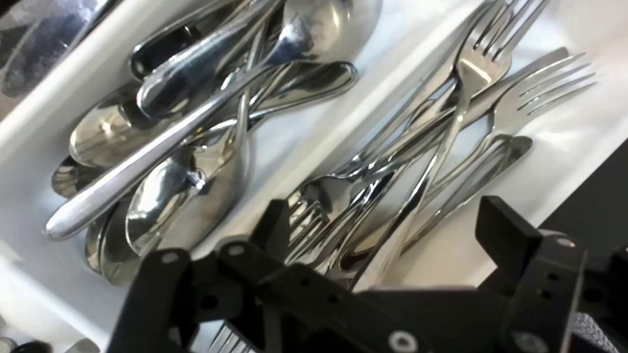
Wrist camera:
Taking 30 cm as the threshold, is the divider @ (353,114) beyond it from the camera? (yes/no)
no
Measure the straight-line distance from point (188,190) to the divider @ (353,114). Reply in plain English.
Roughly 8.7 cm in a straight line.
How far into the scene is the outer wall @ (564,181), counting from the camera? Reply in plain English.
17.6 cm from the camera.
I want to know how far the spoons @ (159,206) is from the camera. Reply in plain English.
16.6 cm from the camera.
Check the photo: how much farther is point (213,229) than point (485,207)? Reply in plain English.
Something like 2.6 cm.
